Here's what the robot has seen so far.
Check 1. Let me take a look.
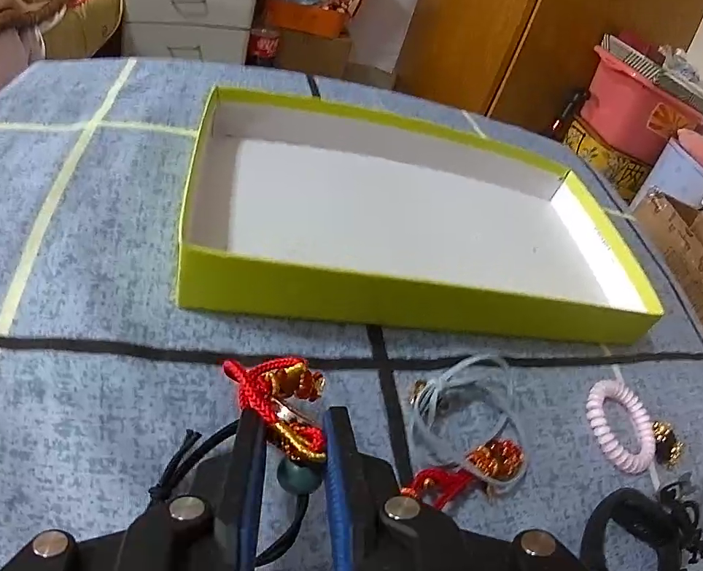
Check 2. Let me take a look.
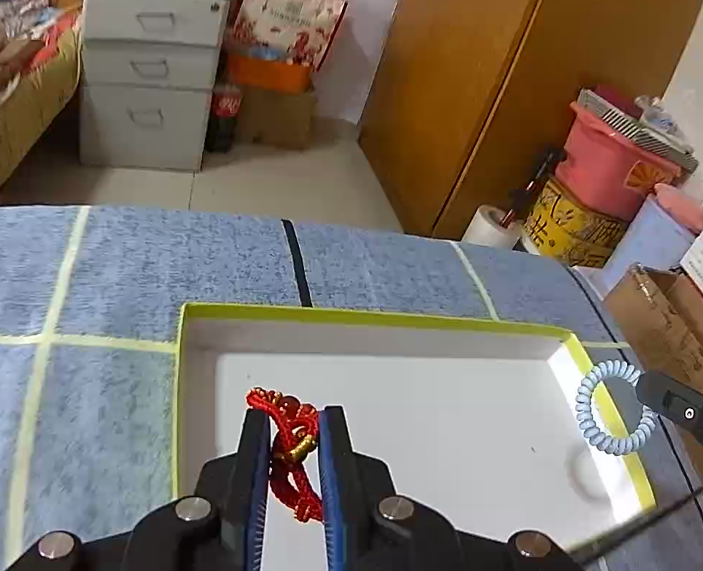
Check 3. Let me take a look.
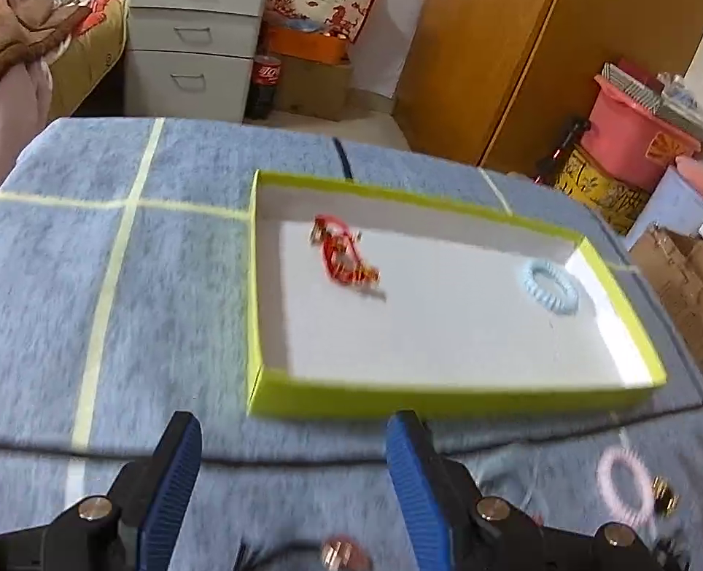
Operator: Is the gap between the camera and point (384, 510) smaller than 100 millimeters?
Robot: nope
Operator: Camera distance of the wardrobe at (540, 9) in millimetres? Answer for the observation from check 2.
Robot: 791 millimeters
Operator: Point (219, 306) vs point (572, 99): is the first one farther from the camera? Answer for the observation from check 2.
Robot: nope
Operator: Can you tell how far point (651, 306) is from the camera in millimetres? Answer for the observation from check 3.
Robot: 376 millimeters
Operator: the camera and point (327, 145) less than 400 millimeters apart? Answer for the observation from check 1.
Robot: yep
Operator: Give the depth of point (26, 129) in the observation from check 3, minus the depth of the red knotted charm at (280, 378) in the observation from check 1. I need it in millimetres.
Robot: 392 millimeters
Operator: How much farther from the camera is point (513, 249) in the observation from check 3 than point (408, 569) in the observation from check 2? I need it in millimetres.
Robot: 280 millimeters
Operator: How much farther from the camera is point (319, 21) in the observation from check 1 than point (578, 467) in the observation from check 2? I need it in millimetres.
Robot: 1087 millimeters
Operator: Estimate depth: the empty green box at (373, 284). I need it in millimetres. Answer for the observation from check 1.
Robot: 170 millimeters
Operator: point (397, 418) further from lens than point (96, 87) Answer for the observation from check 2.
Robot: nope
